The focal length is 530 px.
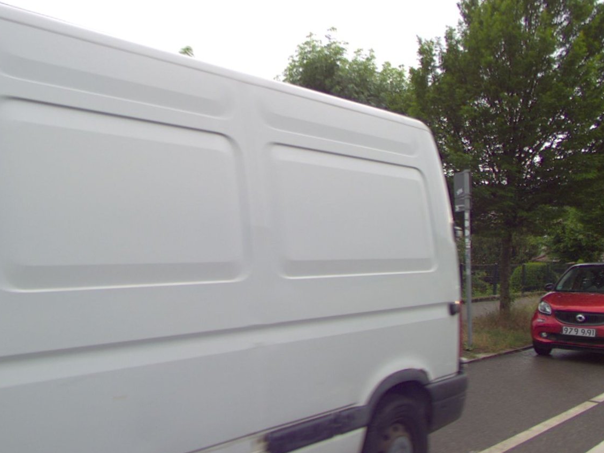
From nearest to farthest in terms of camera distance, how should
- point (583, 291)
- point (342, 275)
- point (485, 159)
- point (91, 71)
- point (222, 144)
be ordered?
point (91, 71), point (222, 144), point (342, 275), point (583, 291), point (485, 159)

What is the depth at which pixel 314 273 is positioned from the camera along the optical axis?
8.98 feet

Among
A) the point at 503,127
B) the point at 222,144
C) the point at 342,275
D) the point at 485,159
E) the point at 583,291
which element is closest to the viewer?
the point at 222,144

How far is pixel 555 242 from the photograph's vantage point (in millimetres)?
29917

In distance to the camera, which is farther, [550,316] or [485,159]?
[485,159]

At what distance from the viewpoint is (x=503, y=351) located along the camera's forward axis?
30.1 feet

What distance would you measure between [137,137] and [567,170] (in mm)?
9785

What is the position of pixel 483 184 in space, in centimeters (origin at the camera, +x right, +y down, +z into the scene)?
(324, -71, 1019)

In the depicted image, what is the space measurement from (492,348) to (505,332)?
180 centimetres

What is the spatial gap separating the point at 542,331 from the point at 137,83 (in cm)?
862

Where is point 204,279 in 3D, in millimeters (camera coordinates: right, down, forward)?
(-415, 215, 2195)

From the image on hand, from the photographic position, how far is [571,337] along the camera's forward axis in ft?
28.9

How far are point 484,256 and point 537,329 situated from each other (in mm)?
27776

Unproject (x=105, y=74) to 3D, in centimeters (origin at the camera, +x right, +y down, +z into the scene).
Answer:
(-79, -59, 206)

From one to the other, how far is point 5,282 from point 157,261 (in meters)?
0.58

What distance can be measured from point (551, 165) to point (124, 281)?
9860mm

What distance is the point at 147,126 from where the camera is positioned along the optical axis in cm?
217

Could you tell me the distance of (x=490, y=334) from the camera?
31.7 ft

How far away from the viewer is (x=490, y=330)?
35.9ft

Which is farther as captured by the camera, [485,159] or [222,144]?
[485,159]

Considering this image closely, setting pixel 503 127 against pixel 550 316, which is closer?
pixel 550 316

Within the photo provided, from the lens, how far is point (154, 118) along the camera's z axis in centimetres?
222

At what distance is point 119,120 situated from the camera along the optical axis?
82.5 inches
